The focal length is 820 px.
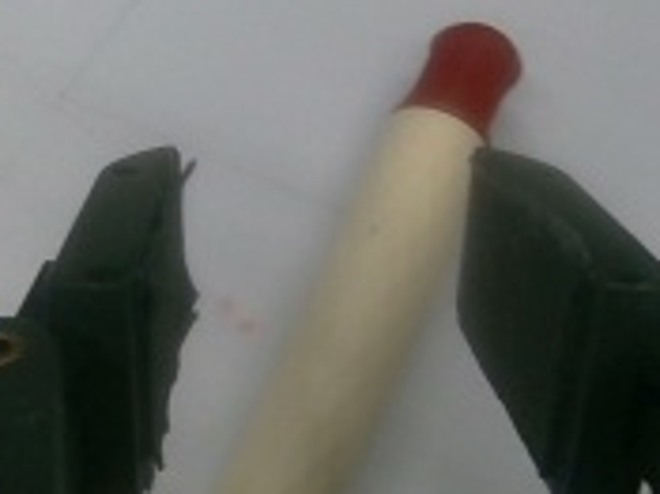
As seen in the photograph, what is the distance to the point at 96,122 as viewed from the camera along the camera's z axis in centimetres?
19.1

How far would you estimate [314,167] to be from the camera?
7.48 inches

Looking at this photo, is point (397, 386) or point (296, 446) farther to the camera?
point (397, 386)

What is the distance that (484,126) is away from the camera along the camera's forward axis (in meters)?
0.18

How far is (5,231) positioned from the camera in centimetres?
17.6

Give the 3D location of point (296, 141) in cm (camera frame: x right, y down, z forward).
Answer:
(-0.8, -2.5, 19.3)

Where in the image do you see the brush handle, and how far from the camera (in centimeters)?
[348, 345], 15.1 centimeters

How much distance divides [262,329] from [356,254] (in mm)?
27

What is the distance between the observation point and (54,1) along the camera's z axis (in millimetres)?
207

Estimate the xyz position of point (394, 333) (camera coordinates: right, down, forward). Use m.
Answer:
(0.011, 0.016, 0.156)

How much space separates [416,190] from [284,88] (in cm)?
5.3

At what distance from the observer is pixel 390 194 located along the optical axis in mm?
164

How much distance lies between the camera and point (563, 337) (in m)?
0.08

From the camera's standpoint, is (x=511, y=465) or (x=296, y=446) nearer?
(x=296, y=446)

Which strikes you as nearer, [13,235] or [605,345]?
[605,345]

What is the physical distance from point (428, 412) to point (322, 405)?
29mm

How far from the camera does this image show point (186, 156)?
189mm
